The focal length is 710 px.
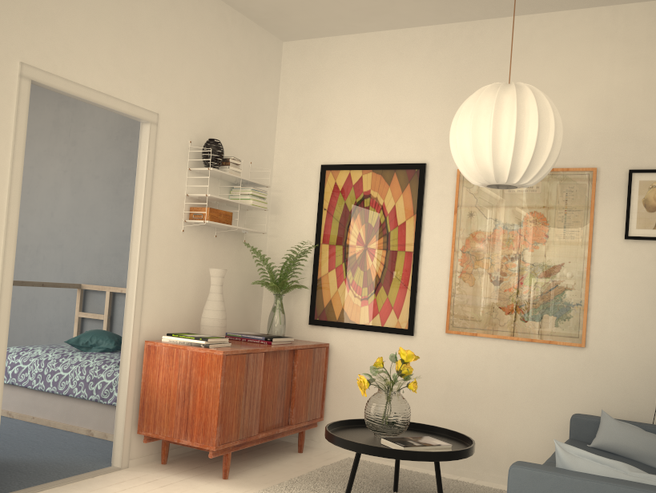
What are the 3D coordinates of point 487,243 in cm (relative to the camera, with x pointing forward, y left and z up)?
(447, -100, 2)

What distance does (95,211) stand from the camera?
6.03m

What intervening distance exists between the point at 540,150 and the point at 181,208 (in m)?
2.13

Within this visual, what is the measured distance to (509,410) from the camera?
14.2 ft

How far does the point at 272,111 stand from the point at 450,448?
2808 millimetres

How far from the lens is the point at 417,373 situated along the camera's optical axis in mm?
4614

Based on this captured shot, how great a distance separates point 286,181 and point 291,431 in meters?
1.79

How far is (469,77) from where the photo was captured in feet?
15.2

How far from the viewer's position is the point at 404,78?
15.9ft

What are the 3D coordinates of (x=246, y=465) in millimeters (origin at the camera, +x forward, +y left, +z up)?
(4255, 495, -1324)

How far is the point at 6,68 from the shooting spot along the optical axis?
3188 mm

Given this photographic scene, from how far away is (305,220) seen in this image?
16.7 ft

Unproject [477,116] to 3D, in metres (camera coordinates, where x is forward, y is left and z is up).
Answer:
(3.38, -0.70, 0.61)

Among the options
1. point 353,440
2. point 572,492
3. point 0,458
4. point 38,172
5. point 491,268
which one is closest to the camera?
point 572,492

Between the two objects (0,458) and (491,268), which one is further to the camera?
(491,268)

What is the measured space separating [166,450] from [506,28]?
3328 mm

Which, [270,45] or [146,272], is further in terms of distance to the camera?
[270,45]

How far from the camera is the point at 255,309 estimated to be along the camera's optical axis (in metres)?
5.12

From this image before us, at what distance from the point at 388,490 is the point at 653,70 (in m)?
2.82

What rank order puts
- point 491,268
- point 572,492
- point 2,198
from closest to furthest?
point 572,492
point 2,198
point 491,268

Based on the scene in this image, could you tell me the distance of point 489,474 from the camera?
4351 millimetres

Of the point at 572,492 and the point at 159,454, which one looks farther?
the point at 159,454

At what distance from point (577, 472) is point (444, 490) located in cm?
158
